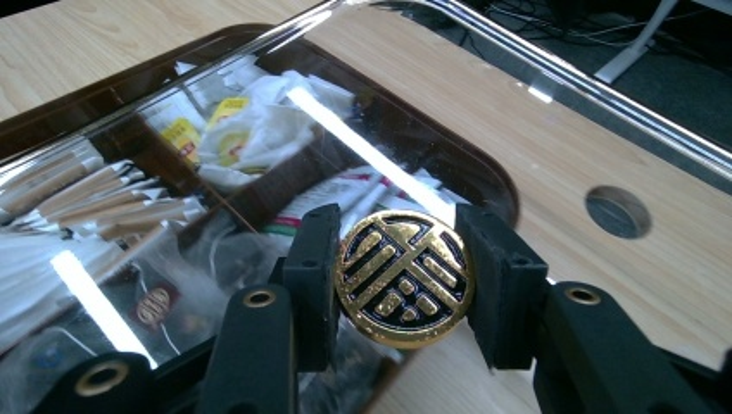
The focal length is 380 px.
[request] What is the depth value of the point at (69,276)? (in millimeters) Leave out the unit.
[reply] 175
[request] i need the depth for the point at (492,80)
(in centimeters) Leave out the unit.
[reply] 37.0
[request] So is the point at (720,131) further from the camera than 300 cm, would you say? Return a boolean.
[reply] false
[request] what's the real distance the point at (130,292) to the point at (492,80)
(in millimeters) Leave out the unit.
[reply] 350
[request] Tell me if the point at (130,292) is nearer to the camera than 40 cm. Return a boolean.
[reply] true
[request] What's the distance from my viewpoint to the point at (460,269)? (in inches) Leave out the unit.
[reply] 3.5
